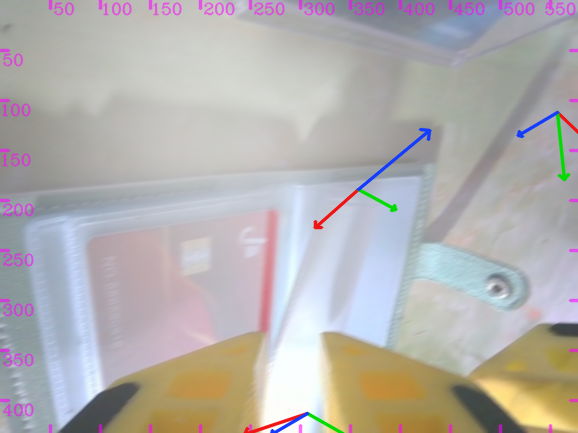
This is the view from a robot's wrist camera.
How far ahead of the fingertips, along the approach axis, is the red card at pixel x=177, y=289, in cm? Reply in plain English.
Looking down the gripper's axis, the fingertips are behind the red card at pixel x=177, y=289 by 1 cm.
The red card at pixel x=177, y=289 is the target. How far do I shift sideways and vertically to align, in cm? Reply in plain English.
Centering the claw on the red card at pixel x=177, y=289 means moving it 3 cm to the left and 1 cm up.
